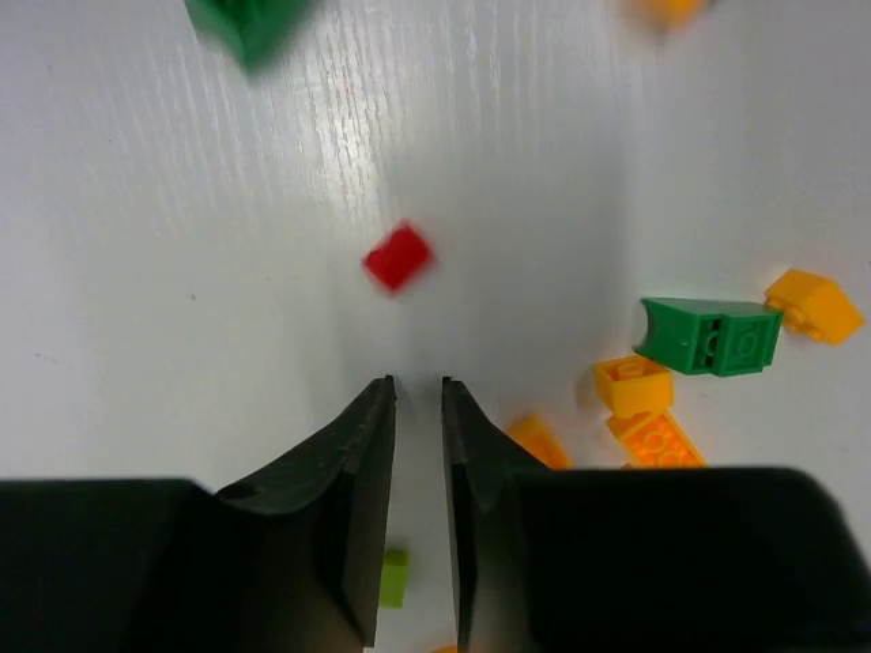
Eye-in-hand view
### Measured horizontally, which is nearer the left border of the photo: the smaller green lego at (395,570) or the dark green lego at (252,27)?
The dark green lego

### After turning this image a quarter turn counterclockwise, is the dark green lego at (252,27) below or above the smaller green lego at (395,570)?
Below

